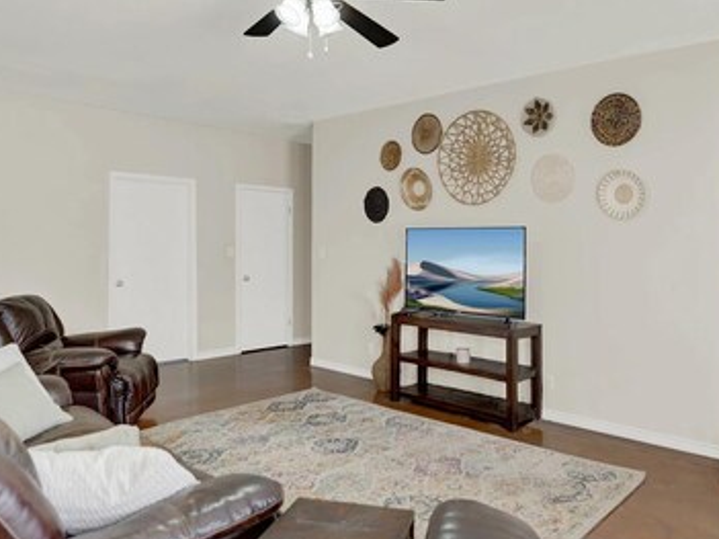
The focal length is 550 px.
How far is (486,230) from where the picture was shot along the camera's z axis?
4.13 metres

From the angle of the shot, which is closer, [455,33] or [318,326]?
[455,33]

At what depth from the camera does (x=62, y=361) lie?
12.0 ft

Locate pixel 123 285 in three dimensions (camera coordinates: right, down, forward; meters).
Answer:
(-2.24, 0.13, 5.87)

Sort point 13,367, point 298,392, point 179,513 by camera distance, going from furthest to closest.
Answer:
1. point 298,392
2. point 13,367
3. point 179,513

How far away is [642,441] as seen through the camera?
3.41 m

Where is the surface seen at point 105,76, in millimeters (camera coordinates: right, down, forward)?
(-1889, -1490, 4490)

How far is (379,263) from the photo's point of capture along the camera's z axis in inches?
207

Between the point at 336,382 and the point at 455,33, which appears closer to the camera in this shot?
the point at 455,33

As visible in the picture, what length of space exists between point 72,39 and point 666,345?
4205 mm

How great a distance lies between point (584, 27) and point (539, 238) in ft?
5.04

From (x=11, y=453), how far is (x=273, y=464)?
1.98 m

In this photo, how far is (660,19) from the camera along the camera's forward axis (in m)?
2.80

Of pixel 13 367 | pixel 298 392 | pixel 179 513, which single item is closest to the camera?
pixel 179 513

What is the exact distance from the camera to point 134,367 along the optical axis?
392 cm

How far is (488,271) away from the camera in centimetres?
411

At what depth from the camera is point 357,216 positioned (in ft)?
17.9

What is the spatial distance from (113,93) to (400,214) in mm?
2639

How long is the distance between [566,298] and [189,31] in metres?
3.02

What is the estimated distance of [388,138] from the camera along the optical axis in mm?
5096

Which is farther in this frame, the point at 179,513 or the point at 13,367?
the point at 13,367

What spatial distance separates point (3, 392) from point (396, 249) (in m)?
3.13

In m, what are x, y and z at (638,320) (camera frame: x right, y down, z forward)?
(1.85, 0.34, 3.42)
